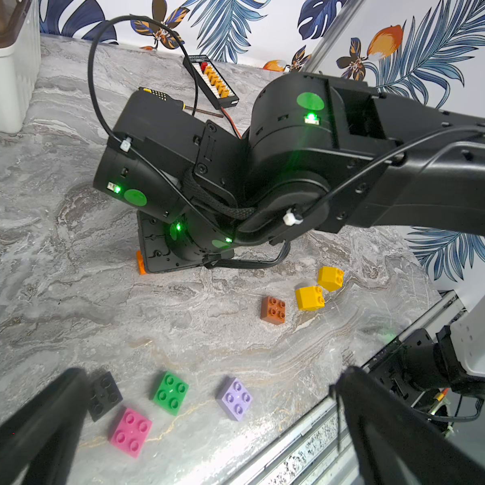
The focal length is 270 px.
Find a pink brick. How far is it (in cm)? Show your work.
Location: (130, 431)
Opposite edges: (116, 425), (146, 439)
Size in the image = √((146 - 116)² + (439 - 425)²) = 33 px
Actual size ≈ 3.4 cm
Depth = focal length · actual size / size in the image = 270 · 3.4 / 33 = 27.8 cm
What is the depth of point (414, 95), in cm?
69.2
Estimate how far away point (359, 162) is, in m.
0.145
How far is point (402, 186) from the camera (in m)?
0.151
